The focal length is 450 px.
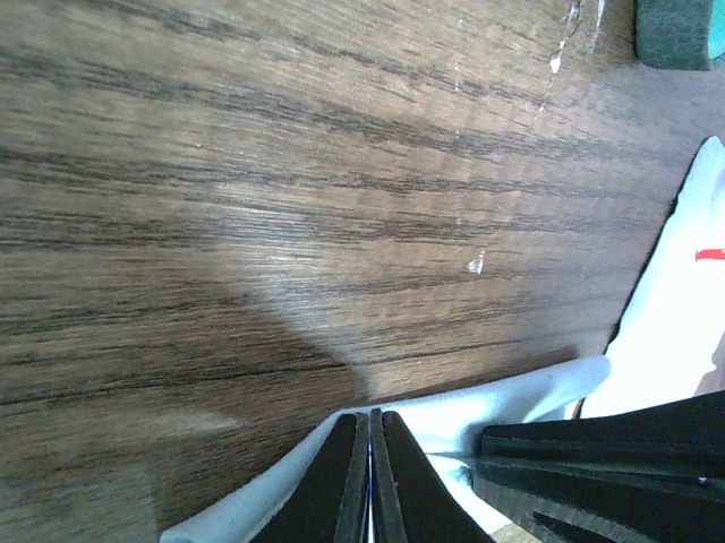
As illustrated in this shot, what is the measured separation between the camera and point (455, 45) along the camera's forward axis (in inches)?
3.17

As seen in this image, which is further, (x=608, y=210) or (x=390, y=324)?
(x=608, y=210)

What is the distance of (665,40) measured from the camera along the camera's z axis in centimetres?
10.4

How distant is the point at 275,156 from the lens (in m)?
0.068

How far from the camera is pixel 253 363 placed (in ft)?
0.253

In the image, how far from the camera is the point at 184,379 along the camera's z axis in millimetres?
71

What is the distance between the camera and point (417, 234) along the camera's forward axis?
0.090 meters

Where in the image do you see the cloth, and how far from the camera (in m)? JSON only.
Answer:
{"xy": [534, 395], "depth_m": 0.132}

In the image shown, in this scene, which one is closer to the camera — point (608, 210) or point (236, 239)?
point (236, 239)

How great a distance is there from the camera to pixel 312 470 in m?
0.067

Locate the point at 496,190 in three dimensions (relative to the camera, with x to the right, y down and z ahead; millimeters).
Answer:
(29, -19, 99)

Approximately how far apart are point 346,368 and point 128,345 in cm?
4.1

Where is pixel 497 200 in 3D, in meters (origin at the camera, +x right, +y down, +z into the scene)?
(0.030, -0.017, 0.101)

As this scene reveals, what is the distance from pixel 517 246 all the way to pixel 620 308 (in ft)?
0.242

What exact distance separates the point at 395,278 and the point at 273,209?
3.1 cm

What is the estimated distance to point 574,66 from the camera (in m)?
0.101

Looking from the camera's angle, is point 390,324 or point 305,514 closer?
point 305,514

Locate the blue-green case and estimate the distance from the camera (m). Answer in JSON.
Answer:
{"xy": [680, 28], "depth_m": 0.100}
